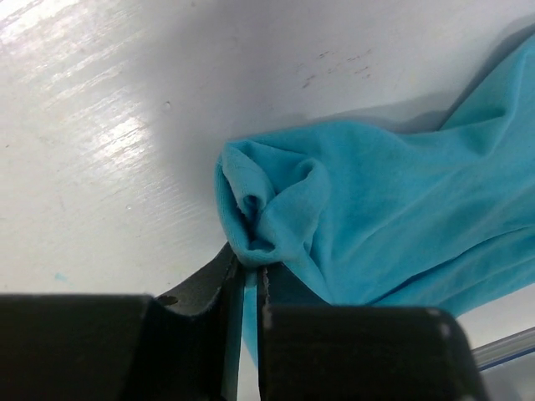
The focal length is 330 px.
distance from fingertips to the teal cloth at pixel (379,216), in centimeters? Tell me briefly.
The teal cloth sits 6.3 cm from the gripper's fingertips.

